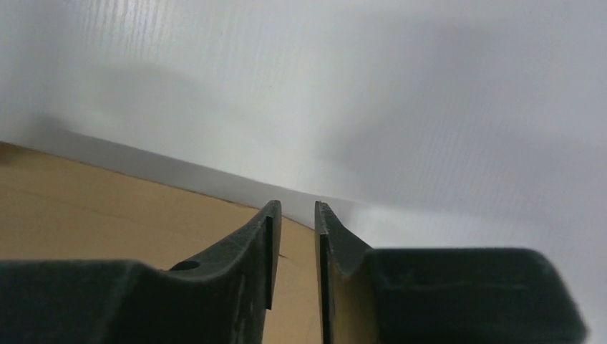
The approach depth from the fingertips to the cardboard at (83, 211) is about 2.7 centimeters.
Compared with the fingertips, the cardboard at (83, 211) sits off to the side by 14.2 centimeters left.
